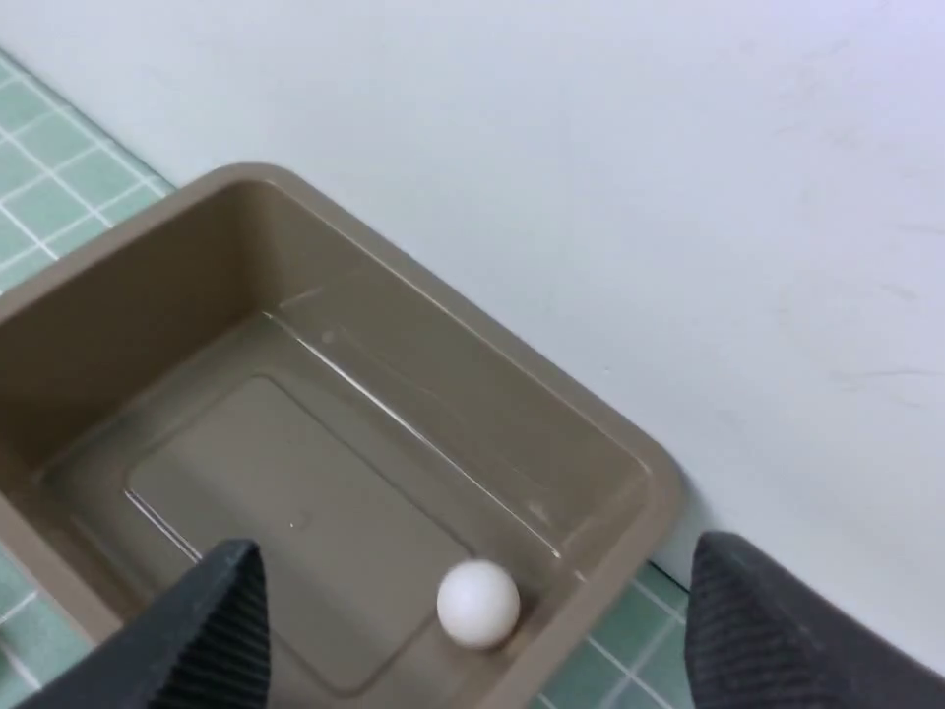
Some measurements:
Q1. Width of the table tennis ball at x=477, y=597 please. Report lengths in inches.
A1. 1.6 inches

